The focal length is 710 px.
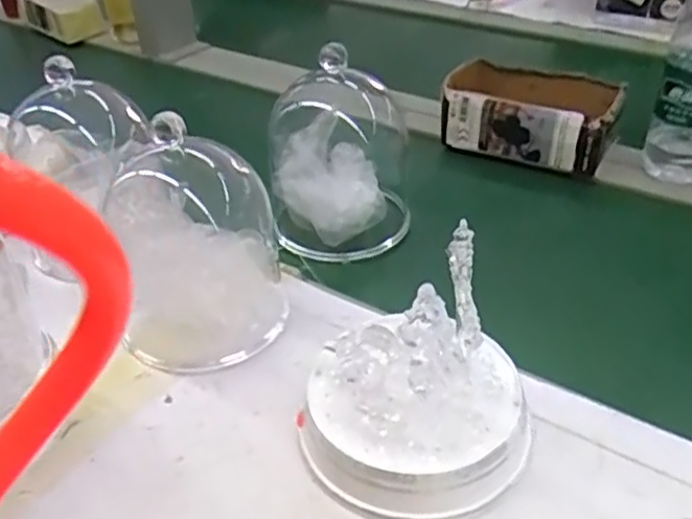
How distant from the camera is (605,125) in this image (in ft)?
2.312

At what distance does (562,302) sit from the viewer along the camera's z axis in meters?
0.796

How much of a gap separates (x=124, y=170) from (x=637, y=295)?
1.798 feet

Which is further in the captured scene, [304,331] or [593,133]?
[593,133]

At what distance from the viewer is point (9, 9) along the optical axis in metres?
1.074

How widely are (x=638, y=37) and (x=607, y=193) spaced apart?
1.556 ft

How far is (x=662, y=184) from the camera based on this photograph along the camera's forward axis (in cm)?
71.6

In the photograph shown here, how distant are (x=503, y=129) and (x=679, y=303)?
25.8cm

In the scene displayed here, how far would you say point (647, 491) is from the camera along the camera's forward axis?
431 millimetres

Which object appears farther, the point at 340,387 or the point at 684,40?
the point at 684,40

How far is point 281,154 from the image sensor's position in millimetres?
632

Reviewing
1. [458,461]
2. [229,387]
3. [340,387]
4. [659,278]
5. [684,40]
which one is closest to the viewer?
[458,461]

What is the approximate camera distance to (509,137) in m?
0.744

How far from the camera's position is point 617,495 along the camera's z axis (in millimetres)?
429

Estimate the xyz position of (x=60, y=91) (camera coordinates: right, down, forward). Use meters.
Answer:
(-0.228, -0.134, 0.567)

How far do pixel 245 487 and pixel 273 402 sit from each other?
6.9 centimetres

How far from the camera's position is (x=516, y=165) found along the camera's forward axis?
760 millimetres

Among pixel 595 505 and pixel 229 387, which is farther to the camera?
pixel 229 387

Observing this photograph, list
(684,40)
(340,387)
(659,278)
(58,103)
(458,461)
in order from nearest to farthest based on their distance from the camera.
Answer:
(458,461) < (340,387) < (58,103) < (684,40) < (659,278)

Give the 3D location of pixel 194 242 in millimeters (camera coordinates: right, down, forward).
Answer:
(-107, -12, 504)

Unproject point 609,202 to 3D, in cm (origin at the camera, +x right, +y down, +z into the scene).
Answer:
(27.0, -5.8, 72.6)

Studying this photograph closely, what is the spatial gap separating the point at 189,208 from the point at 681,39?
1.576 feet

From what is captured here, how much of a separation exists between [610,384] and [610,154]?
0.258m
